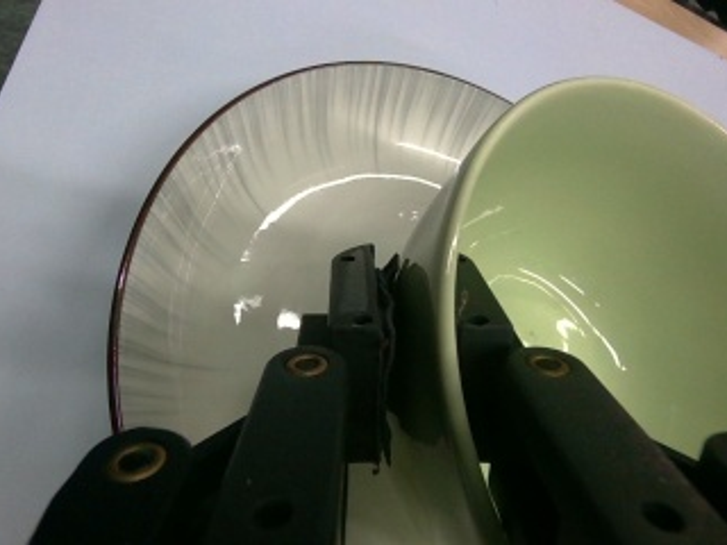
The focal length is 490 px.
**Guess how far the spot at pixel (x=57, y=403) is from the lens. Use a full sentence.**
From the lens, the spot at pixel (x=57, y=403) is about 0.110 m away.

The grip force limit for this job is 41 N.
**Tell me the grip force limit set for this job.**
The grip force limit is 41 N.

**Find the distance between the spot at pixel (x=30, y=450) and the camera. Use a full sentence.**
Looking through the camera, the spot at pixel (x=30, y=450) is about 0.104 m away.

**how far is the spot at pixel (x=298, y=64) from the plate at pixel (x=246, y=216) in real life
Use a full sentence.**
The plate at pixel (x=246, y=216) and the spot at pixel (x=298, y=64) sit about 0.080 m from each other.

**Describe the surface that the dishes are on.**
They are on a plain white surface, like a large sheet of paper.

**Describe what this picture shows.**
A black gripper holds the rim of a pale green bowl over a whitish plate with grey streaks and a dark rim.

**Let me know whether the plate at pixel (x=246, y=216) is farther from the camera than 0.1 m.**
Yes

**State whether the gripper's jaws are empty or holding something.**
Holding the rim of a bowl

